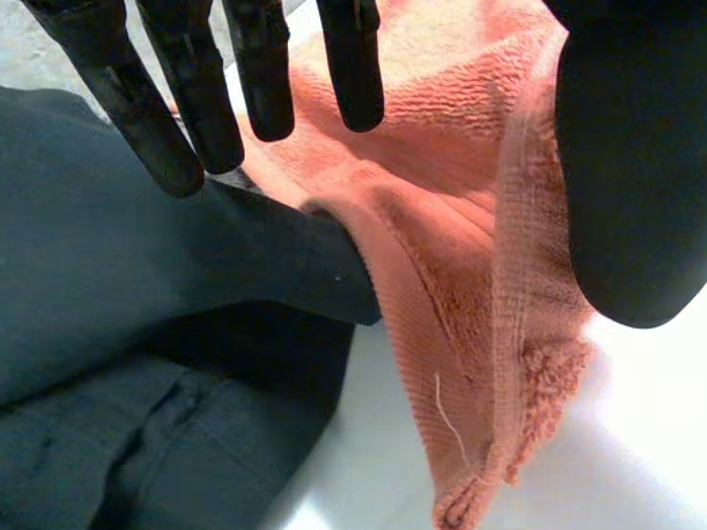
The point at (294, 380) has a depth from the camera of 6.5 inches.
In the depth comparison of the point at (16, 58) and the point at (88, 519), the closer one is the point at (88, 519).
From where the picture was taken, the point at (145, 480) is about 5.8 inches away.
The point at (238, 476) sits 5.9 inches from the camera.
